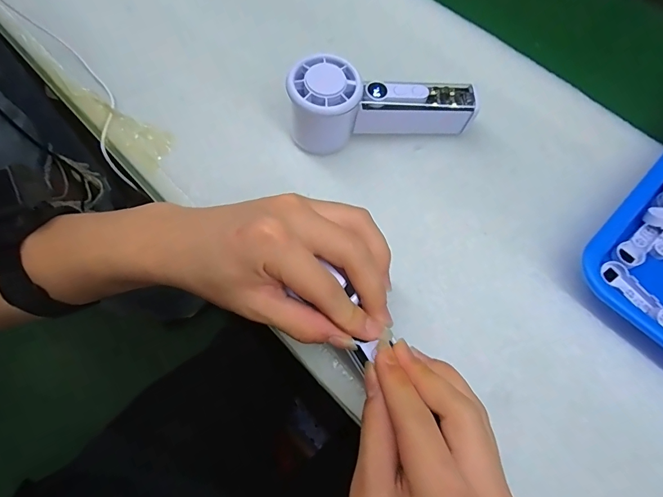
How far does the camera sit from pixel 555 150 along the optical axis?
33.1cm

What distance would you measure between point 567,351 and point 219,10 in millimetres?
688

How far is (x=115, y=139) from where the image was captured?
1.139 ft

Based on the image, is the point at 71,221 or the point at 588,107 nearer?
the point at 71,221

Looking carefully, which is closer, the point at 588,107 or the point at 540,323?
the point at 540,323

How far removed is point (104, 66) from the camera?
64.4cm

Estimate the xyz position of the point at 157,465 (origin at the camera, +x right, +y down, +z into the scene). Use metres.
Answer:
(-0.185, 0.232, 0.406)

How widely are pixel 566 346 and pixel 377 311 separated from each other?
15.6 centimetres

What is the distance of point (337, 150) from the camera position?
1.101ft

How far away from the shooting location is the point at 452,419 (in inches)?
7.67

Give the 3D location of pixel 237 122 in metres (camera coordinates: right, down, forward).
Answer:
(-0.196, -0.265, 0.800)

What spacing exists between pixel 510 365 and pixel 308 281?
0.557ft

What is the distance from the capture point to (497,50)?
1.223 ft

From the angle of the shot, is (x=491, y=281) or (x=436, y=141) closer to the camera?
(x=491, y=281)

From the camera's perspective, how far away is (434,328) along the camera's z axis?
0.28 meters

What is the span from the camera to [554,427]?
259 millimetres

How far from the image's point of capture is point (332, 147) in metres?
0.33

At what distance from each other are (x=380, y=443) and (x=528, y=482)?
123mm

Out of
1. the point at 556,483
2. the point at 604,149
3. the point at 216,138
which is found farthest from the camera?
the point at 216,138

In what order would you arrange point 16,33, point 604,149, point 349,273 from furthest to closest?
point 16,33 → point 604,149 → point 349,273

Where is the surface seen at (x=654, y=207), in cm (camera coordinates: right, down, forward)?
(25.0, -3.2, 29.5)

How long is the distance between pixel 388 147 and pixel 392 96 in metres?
0.05

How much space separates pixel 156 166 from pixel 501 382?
1.074 feet
